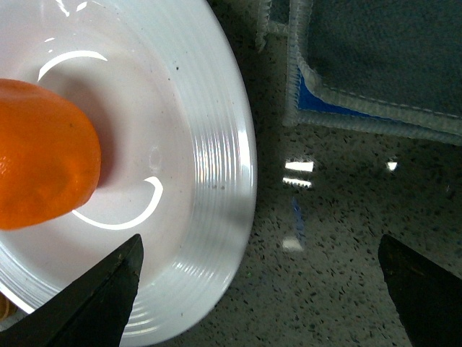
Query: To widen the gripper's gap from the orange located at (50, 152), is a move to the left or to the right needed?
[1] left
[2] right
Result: [2] right
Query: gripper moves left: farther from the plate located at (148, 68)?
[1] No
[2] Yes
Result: [1] No
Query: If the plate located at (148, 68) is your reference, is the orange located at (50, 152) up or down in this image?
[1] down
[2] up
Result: [1] down
